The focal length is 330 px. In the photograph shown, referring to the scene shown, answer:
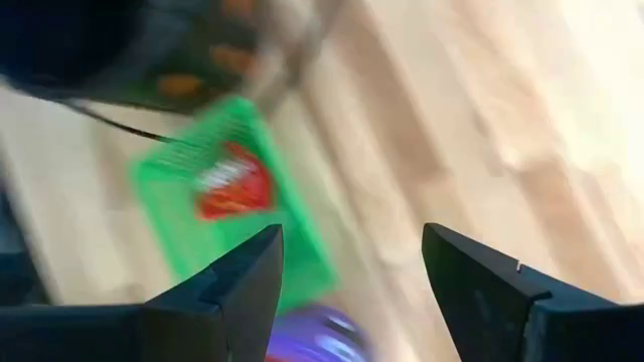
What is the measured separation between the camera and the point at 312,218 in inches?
11.38

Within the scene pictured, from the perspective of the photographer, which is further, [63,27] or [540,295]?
[63,27]

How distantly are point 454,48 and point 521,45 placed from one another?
0.052m

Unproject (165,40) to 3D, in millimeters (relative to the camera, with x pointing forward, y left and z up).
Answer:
(167, 84, 73)

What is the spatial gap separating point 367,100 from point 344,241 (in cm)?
12.4

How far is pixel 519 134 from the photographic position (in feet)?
0.852

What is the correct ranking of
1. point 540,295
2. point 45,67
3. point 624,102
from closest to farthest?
point 540,295
point 45,67
point 624,102

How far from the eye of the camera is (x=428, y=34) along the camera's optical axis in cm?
27.2

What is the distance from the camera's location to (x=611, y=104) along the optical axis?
248mm

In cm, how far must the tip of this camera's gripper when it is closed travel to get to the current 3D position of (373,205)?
17.3

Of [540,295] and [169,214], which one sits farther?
[169,214]

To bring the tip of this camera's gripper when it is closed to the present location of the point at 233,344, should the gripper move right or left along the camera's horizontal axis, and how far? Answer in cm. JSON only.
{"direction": "left", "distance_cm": 2.9}

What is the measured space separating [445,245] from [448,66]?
0.224 meters

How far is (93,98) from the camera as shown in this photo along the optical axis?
181mm

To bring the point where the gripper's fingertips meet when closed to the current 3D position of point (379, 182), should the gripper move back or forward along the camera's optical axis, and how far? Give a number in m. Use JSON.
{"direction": "forward", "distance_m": 0.170}

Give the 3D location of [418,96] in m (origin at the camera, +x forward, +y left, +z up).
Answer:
(0.274, -0.076, 0.072)

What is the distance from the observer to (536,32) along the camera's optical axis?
25.8cm

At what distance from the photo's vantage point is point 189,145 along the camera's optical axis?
26.4cm

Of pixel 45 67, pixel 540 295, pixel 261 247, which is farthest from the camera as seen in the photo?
pixel 45 67

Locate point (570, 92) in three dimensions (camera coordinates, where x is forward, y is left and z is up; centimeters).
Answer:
(25.3, -19.0, 7.1)

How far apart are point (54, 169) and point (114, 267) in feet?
0.404

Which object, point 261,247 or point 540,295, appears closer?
point 540,295

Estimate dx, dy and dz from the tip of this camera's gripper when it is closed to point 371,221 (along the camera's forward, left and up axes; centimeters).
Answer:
(17.1, -2.7, -1.6)

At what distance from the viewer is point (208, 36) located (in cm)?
19.6

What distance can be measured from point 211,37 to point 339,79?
0.118 meters

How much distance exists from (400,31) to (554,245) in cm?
21.4

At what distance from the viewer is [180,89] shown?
0.721 feet
